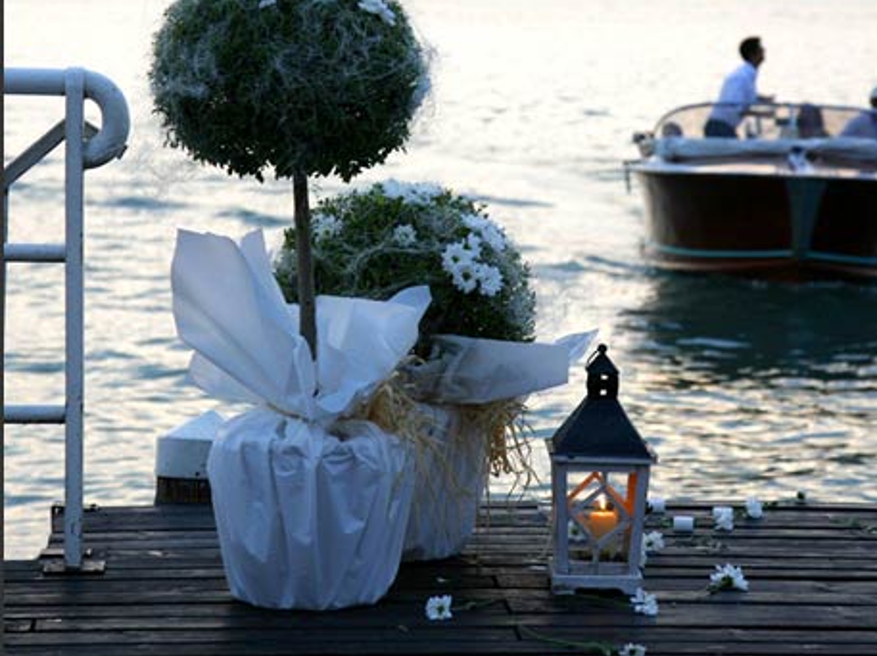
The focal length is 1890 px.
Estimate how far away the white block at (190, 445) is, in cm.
618.0
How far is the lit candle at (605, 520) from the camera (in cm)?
519.9
